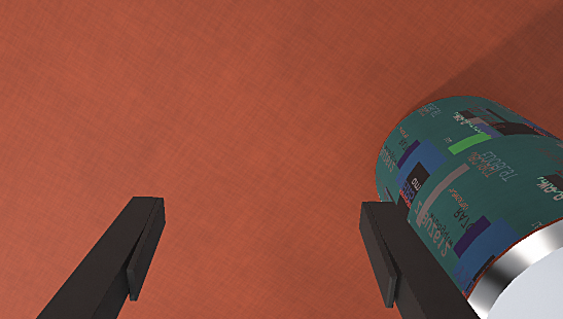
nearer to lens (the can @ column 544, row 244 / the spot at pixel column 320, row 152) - The can @ column 544, row 244
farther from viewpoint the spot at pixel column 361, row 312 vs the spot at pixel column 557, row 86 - The spot at pixel column 361, row 312
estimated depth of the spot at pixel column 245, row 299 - 10.3 in
